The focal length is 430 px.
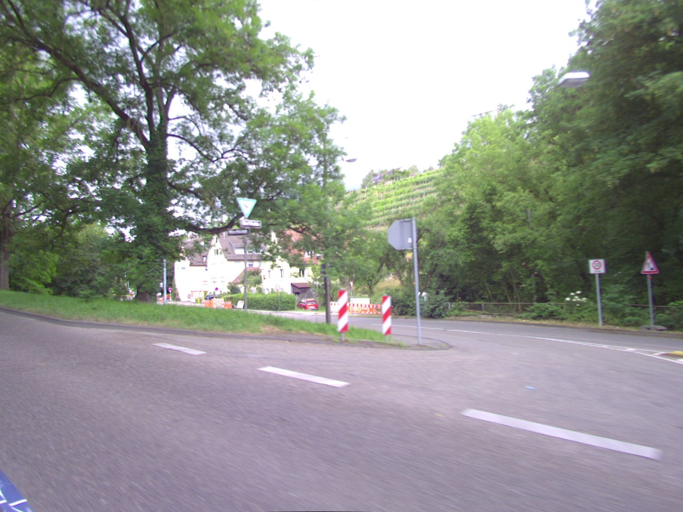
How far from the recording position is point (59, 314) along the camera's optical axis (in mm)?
10991

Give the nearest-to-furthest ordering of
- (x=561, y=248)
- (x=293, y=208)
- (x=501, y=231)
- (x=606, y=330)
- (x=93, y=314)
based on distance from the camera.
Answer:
1. (x=93, y=314)
2. (x=293, y=208)
3. (x=606, y=330)
4. (x=561, y=248)
5. (x=501, y=231)

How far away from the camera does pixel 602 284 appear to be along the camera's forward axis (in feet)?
74.3

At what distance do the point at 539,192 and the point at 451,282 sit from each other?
490 inches

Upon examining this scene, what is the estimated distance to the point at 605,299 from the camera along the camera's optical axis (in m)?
22.5

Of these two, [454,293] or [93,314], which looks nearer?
[93,314]

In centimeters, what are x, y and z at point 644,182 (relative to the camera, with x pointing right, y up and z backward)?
(1304, 307, -1906)

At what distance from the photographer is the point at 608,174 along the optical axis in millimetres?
15002

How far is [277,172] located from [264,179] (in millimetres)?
1224

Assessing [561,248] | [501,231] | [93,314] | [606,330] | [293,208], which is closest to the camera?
[93,314]

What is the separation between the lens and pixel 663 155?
1366cm

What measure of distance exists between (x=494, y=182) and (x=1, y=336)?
26.0 meters

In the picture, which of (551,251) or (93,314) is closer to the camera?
(93,314)

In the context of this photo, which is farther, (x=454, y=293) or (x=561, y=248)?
(x=454, y=293)

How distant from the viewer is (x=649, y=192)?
19.3 m

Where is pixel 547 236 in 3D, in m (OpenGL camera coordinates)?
(10.81, 1.01, -23.04)

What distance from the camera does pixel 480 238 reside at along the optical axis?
95.5 feet

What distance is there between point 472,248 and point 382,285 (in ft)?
99.2

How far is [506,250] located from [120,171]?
787 inches

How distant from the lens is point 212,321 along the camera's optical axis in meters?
9.99

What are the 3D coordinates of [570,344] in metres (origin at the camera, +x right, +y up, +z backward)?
(7.07, -2.68, -13.59)

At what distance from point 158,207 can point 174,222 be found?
0.72m

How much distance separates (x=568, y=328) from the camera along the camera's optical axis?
1927cm
